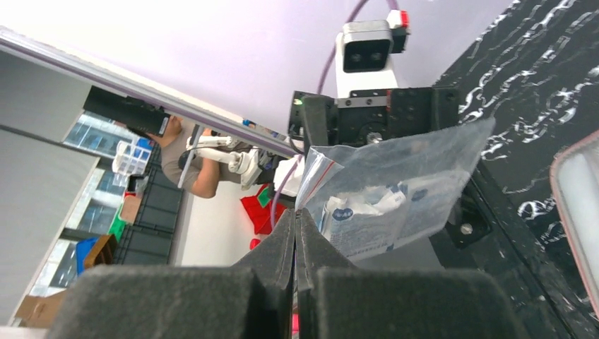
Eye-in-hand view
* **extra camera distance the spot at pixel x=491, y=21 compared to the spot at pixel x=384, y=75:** 0.33 m.
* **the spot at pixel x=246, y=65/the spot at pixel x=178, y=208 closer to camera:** The spot at pixel x=246, y=65.
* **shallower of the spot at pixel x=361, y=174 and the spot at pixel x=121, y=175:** The spot at pixel x=361, y=174.
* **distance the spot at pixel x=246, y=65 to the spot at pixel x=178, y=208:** 2.06 m.
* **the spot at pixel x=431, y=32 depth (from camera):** 0.67 m.
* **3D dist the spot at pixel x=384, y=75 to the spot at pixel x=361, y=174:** 0.18 m.
